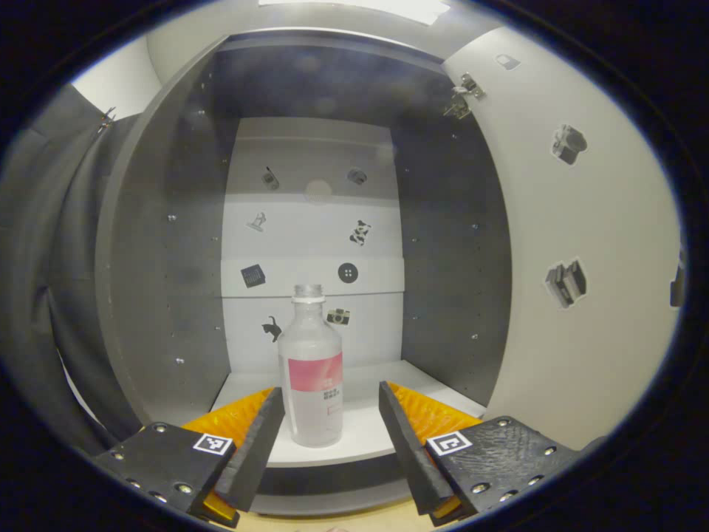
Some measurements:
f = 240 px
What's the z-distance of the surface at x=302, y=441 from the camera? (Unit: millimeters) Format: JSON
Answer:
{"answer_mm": 62}
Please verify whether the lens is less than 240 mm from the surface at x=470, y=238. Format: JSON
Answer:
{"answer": true}
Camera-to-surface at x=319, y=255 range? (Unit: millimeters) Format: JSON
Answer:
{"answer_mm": 147}
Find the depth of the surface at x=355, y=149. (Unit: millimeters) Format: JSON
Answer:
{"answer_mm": 161}
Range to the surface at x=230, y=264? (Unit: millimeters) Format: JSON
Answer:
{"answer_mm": 130}
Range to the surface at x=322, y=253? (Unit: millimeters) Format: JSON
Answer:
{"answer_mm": 148}
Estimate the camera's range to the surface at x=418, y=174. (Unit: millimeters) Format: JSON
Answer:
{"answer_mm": 138}
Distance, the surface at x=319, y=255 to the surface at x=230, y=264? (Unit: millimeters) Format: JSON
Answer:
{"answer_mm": 56}
